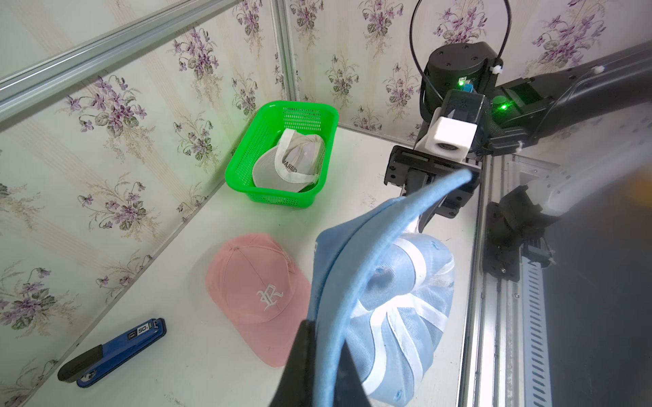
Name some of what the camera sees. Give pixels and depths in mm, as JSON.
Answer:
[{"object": "pink cotton cap", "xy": [254, 292], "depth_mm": 426}, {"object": "cream cap", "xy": [293, 165], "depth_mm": 694}]

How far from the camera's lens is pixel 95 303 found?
50.7 centimetres

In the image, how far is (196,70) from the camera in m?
0.570

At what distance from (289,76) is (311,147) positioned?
0.359 m

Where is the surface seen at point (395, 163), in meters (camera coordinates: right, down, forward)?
(0.090, -0.043, 0.281)

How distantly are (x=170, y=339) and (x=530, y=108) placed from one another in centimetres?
70.7

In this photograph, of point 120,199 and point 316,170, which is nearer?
point 120,199

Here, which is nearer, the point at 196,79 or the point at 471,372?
the point at 471,372

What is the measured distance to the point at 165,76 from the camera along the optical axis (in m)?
0.511

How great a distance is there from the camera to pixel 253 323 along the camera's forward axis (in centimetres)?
45.6

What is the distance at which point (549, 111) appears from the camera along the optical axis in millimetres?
275

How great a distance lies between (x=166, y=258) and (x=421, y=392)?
62.0cm

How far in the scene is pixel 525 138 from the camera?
29.0cm

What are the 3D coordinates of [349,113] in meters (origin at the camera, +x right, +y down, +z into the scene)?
(0.109, -0.324, 0.902)

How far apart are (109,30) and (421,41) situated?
72.0cm

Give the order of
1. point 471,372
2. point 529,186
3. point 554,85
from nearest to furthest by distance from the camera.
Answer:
point 554,85 → point 471,372 → point 529,186

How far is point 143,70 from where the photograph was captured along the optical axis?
469 mm

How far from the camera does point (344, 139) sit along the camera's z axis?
80.8cm
